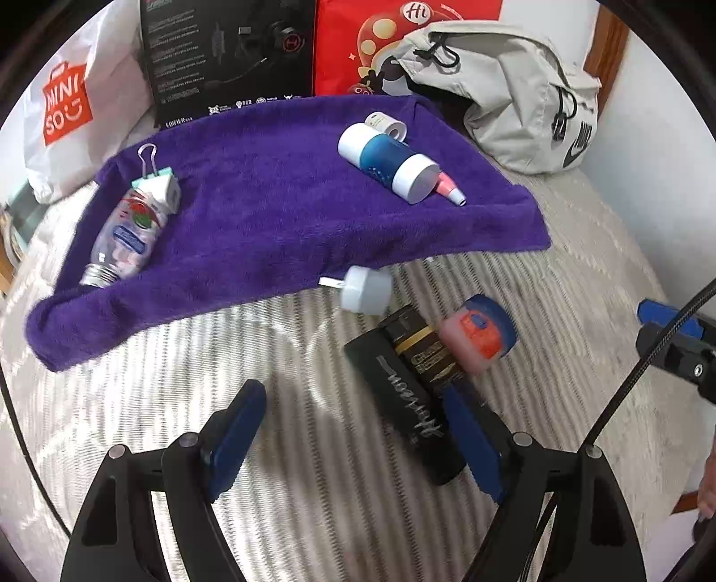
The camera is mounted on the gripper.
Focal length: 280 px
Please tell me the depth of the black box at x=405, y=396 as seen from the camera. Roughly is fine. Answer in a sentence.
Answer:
The depth of the black box at x=405, y=396 is 11 cm.
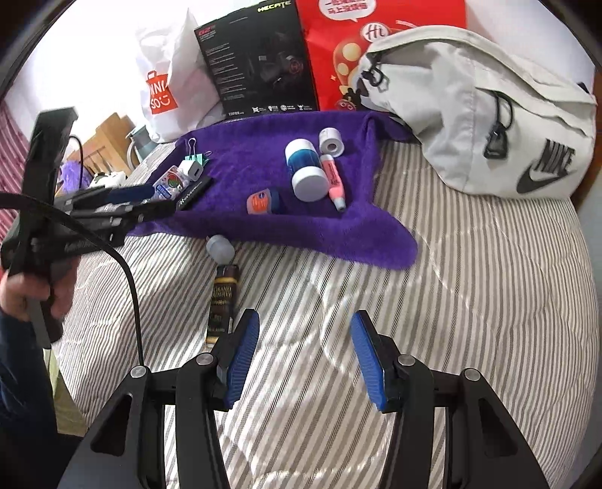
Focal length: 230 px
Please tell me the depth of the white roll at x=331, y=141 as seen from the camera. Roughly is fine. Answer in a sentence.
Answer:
The depth of the white roll at x=331, y=141 is 25 cm.
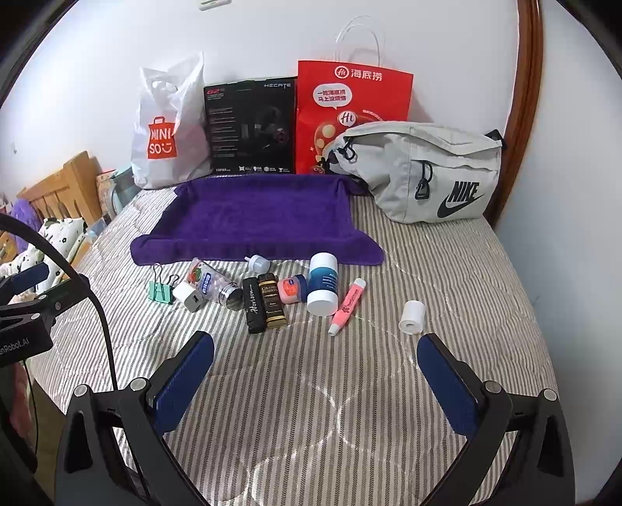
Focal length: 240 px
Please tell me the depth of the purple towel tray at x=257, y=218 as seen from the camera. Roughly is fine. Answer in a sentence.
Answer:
The depth of the purple towel tray at x=257, y=218 is 41 cm.
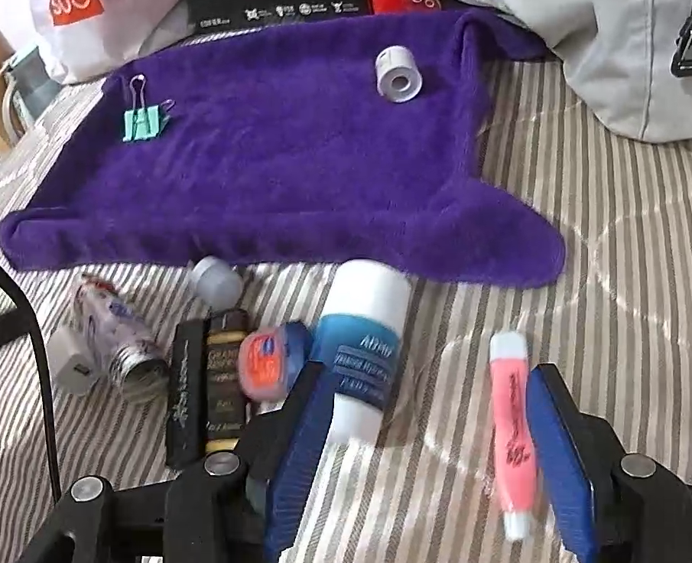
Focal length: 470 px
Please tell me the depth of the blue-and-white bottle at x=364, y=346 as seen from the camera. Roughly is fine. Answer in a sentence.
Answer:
The depth of the blue-and-white bottle at x=364, y=346 is 19 cm.
